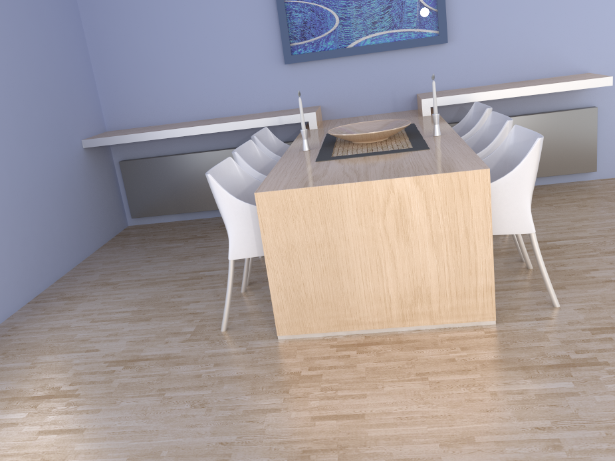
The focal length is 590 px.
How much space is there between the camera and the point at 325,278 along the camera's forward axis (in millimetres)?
2664

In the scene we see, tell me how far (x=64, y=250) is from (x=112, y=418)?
7.08 ft

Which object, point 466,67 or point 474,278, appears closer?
point 474,278

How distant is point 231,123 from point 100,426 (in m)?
2.62

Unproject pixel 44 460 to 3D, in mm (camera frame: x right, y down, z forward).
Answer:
(-945, 827, 2133)

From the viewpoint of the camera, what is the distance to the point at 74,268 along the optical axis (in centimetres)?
425

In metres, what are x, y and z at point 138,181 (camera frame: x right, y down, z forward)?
(-1.43, -0.41, 5.01)

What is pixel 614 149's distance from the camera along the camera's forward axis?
4610 millimetres

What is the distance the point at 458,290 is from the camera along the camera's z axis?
8.59ft

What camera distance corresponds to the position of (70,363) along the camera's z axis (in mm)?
2838

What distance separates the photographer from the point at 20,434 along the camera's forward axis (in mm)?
2307

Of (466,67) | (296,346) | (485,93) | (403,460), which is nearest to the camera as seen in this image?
(403,460)

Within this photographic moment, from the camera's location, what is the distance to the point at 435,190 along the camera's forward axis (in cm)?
249

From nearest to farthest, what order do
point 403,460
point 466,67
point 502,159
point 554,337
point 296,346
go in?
point 403,460 < point 554,337 < point 296,346 < point 502,159 < point 466,67

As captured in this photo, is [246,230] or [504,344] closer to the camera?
[504,344]

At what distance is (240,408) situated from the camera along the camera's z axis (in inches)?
89.9

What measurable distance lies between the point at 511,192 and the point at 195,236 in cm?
270

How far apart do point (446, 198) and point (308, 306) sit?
0.79 meters

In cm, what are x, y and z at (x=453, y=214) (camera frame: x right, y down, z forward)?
(62, -7, 251)

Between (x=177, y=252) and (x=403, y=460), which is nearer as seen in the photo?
(x=403, y=460)

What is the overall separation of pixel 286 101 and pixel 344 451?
131 inches

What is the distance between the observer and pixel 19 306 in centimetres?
362

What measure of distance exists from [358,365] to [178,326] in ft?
3.52
